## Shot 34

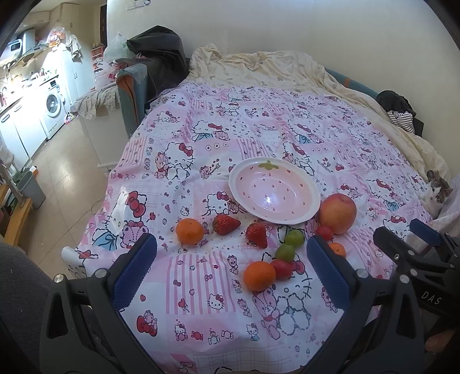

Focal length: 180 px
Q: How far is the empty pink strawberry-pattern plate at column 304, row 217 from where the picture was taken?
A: 0.31m
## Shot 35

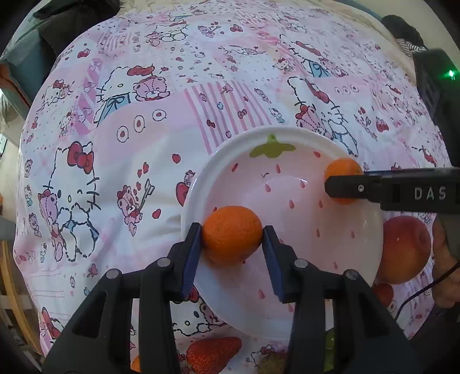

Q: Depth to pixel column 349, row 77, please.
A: 0.24m
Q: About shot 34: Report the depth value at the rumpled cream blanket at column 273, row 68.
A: 1.25m
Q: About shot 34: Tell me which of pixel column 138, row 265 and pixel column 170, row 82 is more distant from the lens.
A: pixel column 170, row 82
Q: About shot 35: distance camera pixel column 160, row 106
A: 0.17m
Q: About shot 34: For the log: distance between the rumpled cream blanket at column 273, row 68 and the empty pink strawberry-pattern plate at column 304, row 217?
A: 1.43m
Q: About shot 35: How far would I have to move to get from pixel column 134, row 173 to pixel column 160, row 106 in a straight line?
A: 0.08m
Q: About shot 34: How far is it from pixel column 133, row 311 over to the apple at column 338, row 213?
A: 0.35m
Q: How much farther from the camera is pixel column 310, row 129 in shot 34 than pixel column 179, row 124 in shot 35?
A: 0.43m
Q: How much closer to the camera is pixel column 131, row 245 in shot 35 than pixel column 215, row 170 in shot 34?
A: 0.27m
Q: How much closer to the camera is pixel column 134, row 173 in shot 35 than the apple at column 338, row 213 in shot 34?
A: 0.13m
